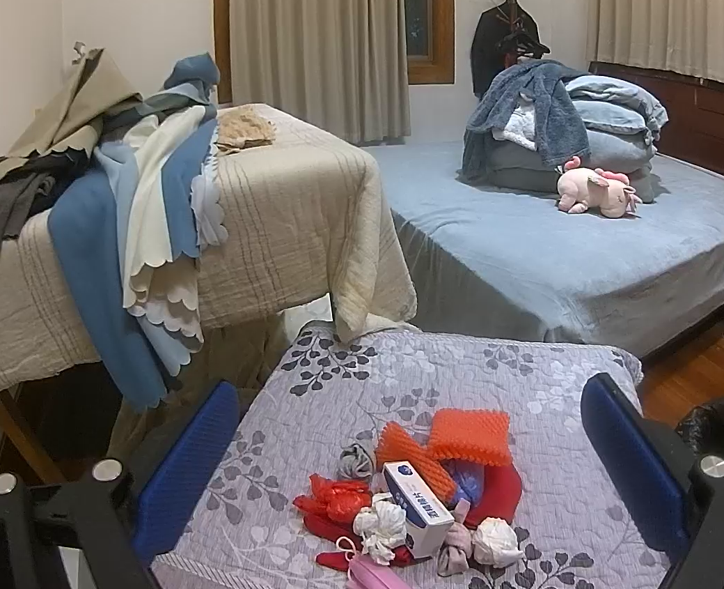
Q1. So how far away from us is the spot at (528, 31) in this picture? Reply in plain English.
A1. Looks like 247.9 centimetres.

Q2. Give the depth of the spot at (347, 131) relative to the camera. Reply in plain English.
A2. Around 261.0 centimetres.

Q3. What depth does the camera see the spot at (256, 140) at? Reply in plain English.
A3. I'd say 79.6 centimetres.

Q4. Who's closer to the camera, the spot at (93, 120) or the spot at (97, 273)? Reply in plain English.
A4. The spot at (97, 273) sits closer.

